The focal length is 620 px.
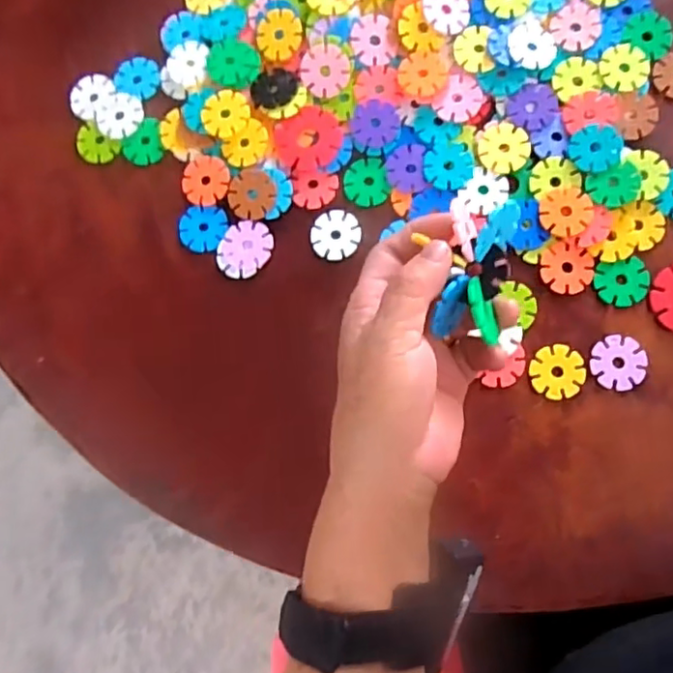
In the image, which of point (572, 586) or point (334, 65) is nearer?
point (572, 586)

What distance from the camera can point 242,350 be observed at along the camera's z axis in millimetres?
393

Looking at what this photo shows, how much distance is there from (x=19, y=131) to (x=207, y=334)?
0.197 meters

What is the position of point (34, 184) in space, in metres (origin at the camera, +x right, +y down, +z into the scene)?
(-0.200, -0.102, 0.442)

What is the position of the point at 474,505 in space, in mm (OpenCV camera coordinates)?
(80, 97, 346)

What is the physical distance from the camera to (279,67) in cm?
41.6

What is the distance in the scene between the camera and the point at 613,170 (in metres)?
0.361

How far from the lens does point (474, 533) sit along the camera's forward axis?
1.123 feet

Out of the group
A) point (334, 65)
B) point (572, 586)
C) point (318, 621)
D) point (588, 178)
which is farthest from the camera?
point (334, 65)

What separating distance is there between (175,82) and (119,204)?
0.090m

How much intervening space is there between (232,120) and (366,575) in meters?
0.296

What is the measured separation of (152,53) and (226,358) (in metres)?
0.219

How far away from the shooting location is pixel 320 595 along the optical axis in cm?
26.3

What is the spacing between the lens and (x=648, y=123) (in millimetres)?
363

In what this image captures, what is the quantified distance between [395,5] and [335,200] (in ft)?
0.441

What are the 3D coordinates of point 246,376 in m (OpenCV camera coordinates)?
(-0.054, 0.025, 0.390)

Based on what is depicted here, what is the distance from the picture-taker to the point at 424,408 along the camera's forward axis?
0.872 ft

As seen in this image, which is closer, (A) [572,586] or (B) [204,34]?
(A) [572,586]

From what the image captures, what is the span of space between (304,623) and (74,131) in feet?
1.162

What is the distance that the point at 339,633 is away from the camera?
251 millimetres

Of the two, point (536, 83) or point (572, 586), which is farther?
point (536, 83)

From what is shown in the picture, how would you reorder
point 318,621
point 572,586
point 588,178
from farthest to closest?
point 588,178
point 572,586
point 318,621

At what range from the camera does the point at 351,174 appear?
0.401 metres
